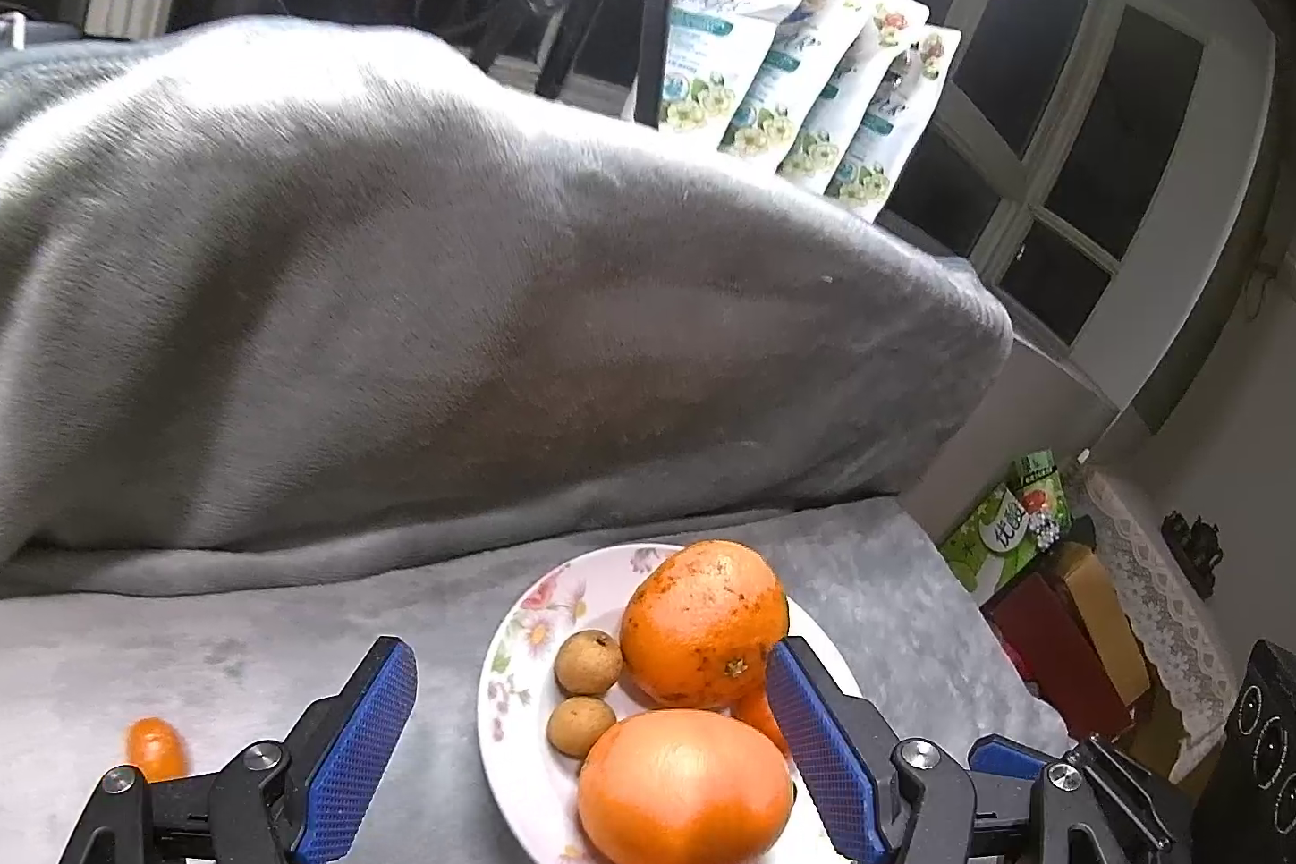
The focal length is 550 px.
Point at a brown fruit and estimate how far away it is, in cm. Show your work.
Location: (589, 659)
Edge pixels: (555, 659), (623, 665)
Apparent size = sqrt((623 - 555)**2 + (665 - 659)**2) = 68 px
Physical size ~ 2.6 cm
Distance = focal length * physical size / apparent size = 550 * 2.6 / 68 = 21.0 cm
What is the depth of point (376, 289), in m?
0.153
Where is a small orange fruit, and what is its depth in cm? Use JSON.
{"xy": [703, 622], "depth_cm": 19.2}
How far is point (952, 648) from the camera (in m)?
0.322
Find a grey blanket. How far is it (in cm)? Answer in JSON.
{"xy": [246, 304], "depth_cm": 13.9}
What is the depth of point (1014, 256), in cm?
134.7
